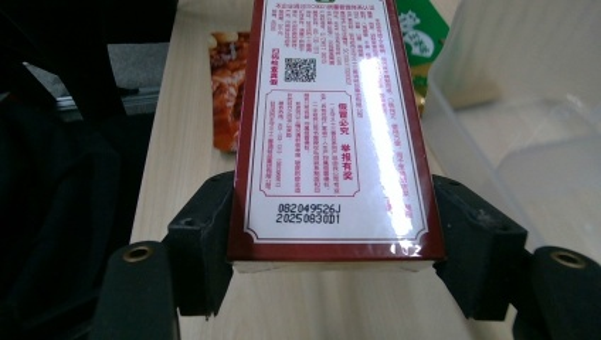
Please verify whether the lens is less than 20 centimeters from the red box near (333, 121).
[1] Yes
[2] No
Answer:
[1]
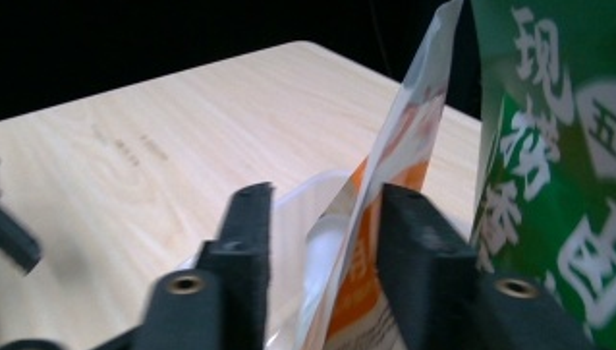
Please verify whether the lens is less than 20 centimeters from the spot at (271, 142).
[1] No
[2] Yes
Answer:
[1]
